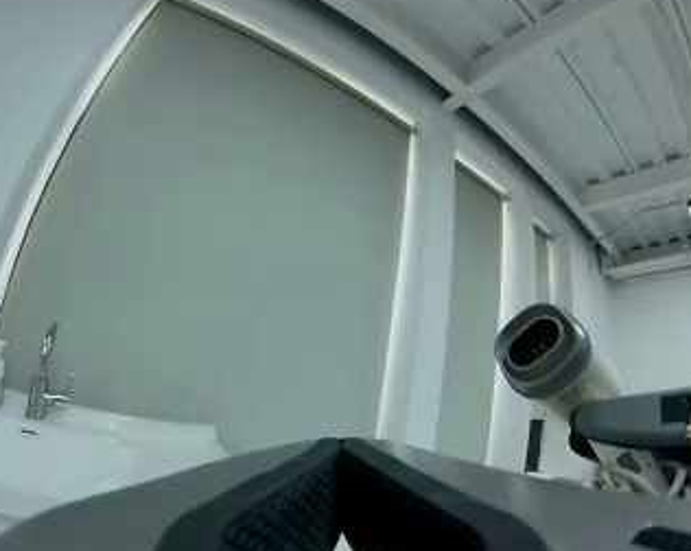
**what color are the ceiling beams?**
The ceiling beams are white.

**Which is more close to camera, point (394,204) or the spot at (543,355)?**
spot at (543,355)

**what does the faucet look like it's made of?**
Shiny metal, probably chrome-plated

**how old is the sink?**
Can't tell from a photo

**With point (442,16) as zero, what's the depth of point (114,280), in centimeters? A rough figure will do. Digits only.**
-53

